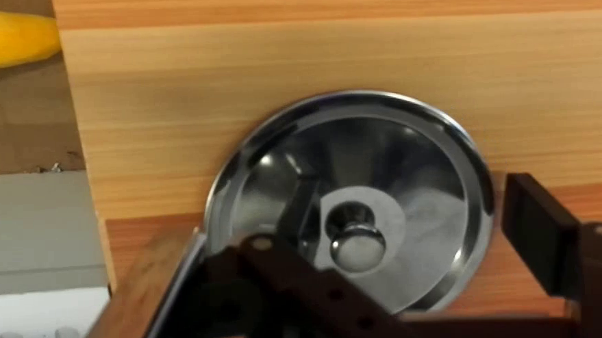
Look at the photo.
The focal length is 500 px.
For the spot at (180, 275) versus the lid at (413, 161), closer to the camera is the spot at (180, 275).
For the wooden countertop at (413, 51) versus the spot at (389, 271), closer to the camera is the wooden countertop at (413, 51).
For the spot at (446, 7) versus the spot at (120, 264), closer to the camera is the spot at (446, 7).
A string stretched from the wooden countertop at (413, 51) to the lid at (413, 161) would measure 3.6 centimetres.
distance from the spot at (389, 271) to the spot at (120, 264) is roughly 9.4 centimetres
